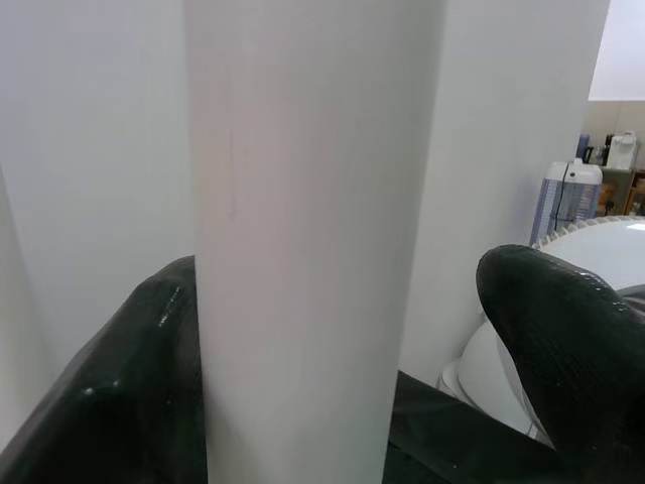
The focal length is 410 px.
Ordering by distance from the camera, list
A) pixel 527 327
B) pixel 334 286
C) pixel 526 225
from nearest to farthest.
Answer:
pixel 334 286 → pixel 527 327 → pixel 526 225

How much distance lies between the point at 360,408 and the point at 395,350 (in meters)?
0.012

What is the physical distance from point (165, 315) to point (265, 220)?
2.4cm

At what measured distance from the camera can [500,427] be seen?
85 mm

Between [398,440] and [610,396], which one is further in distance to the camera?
[398,440]

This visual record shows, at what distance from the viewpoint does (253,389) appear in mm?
62

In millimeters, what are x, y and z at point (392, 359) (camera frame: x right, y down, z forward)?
(11, 21, 71)

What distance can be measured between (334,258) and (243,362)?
2.1 cm

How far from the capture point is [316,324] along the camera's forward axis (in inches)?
2.24

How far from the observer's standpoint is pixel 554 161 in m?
0.888

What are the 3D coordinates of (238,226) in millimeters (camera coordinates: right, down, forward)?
(-13, -2, 61)

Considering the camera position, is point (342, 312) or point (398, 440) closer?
point (342, 312)

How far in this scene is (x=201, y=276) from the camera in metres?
0.061

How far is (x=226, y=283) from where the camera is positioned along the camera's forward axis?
2.27 inches

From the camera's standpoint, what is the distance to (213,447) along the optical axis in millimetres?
70

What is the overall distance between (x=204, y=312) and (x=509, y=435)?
0.064 metres

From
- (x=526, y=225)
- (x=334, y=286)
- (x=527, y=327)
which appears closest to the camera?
(x=334, y=286)

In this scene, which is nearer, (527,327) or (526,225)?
(527,327)

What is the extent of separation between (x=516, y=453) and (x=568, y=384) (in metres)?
0.019

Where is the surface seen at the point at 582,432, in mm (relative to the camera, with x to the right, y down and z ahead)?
(40, 30, 64)

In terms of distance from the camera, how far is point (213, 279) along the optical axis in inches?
2.32

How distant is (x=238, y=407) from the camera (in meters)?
0.064

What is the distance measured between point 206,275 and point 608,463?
2.60 inches
